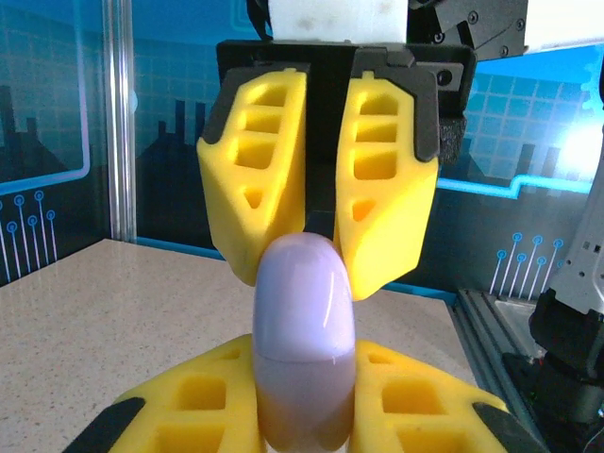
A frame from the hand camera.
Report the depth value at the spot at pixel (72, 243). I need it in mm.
about 696 mm

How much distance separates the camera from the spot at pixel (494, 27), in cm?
about 19.7 cm

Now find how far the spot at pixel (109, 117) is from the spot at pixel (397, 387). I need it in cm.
about 81.1 cm

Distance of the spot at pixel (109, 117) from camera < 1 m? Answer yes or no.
yes

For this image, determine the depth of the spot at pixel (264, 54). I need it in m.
about 0.130 m

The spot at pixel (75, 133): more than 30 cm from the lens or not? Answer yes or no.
yes

